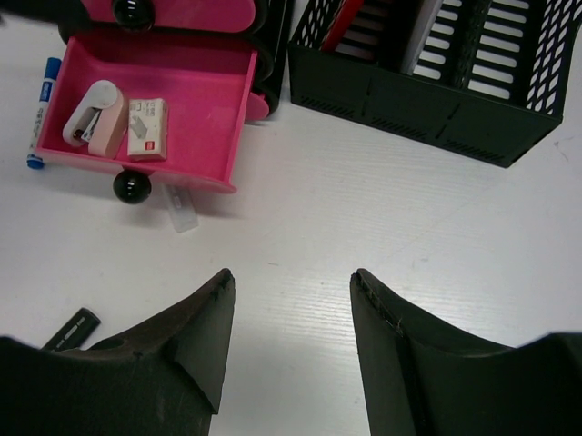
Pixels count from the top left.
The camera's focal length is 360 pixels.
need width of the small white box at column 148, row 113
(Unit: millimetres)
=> 31 mm
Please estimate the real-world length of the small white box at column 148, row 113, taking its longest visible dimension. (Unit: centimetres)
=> 5 cm
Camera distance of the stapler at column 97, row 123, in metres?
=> 0.31 m
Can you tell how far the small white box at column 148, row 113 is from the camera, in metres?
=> 0.32 m
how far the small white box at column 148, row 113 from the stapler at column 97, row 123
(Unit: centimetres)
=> 4 cm
